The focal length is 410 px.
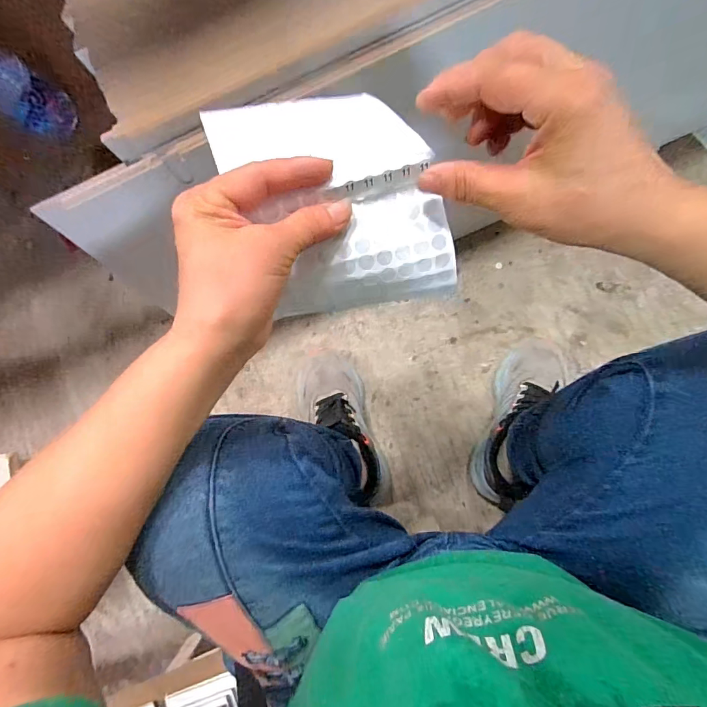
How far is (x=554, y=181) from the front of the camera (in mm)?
193

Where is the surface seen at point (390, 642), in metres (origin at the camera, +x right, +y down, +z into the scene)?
(0.019, 0.150, 0.213)

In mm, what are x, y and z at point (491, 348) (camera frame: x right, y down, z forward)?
(224, -8, 666)

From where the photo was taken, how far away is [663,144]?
0.691 metres

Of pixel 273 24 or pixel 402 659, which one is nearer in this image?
pixel 402 659

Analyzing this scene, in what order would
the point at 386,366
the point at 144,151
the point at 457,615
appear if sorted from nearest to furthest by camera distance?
the point at 457,615 → the point at 144,151 → the point at 386,366

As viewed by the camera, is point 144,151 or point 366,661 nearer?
point 366,661

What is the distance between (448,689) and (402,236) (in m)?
0.232

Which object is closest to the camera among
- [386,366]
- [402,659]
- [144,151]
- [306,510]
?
[402,659]

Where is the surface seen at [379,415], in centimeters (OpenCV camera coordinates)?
(4.4, 10.4, 68.5)

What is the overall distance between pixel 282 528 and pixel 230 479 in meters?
0.054

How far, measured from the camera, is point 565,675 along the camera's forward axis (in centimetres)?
18.3

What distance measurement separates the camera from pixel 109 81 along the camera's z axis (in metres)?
0.395

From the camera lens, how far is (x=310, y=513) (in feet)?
0.976

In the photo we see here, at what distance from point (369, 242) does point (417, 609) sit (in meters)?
0.210

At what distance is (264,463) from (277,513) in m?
0.036

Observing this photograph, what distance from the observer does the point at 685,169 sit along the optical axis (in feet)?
2.281

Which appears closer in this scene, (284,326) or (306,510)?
(306,510)

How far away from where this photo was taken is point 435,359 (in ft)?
2.226

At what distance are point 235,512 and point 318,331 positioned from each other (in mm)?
463

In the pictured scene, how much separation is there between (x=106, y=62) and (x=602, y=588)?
0.646m

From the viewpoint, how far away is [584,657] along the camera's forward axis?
0.623 feet

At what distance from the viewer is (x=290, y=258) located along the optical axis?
0.707ft
